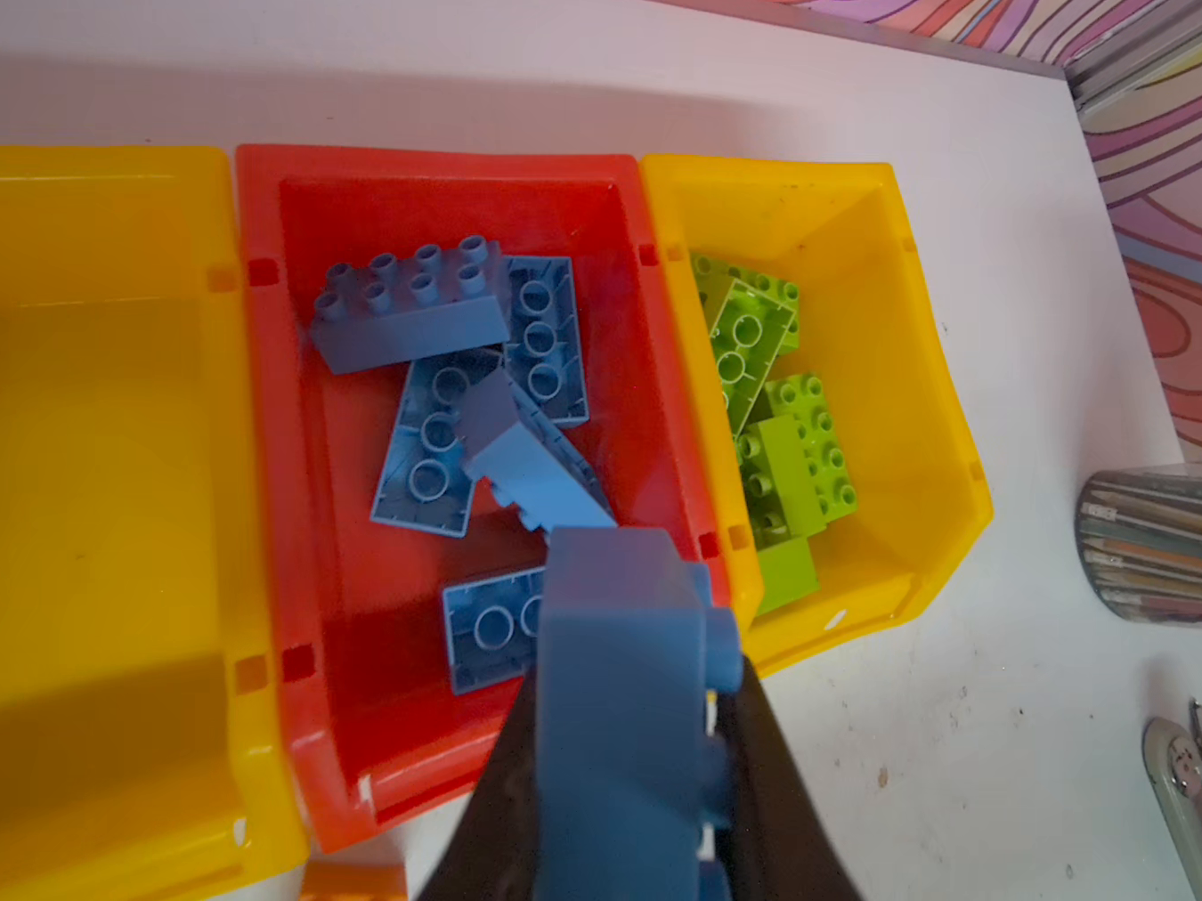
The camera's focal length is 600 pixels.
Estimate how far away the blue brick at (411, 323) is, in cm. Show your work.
True size ≈ 3.4 cm
Opposite edges: (399, 259), (418, 358)
Size in pixels = √((418 - 399)² + (358 - 259)²) = 101 px
Depth = focal length · true size / size in pixels = 600 · 3.4 / 101 = 20.2 cm
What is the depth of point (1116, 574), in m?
0.344
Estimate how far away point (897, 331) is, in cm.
24.7
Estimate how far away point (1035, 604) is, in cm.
33.6
